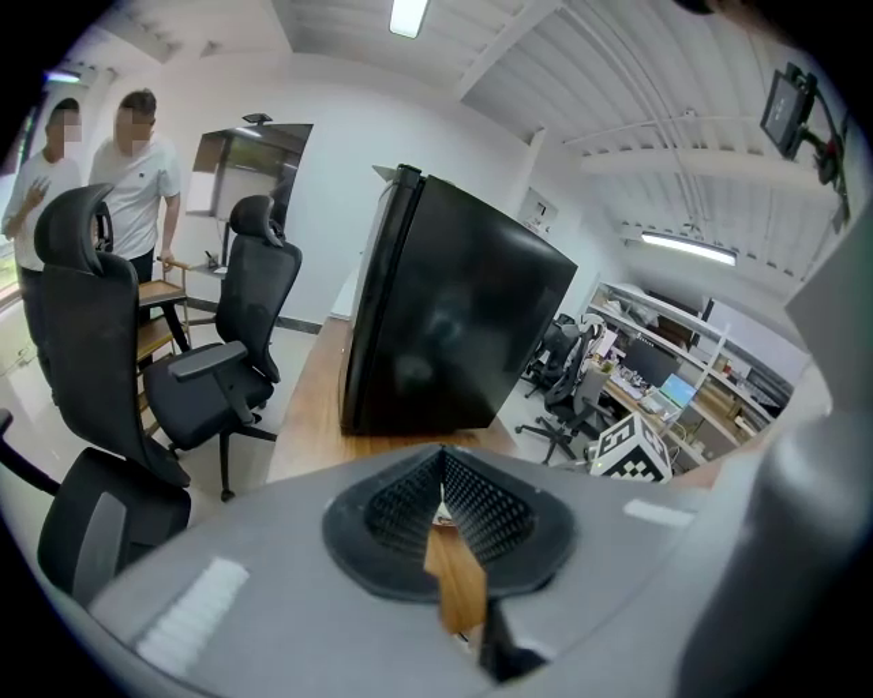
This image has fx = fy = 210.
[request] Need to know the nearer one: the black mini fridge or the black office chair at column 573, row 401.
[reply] The black mini fridge.
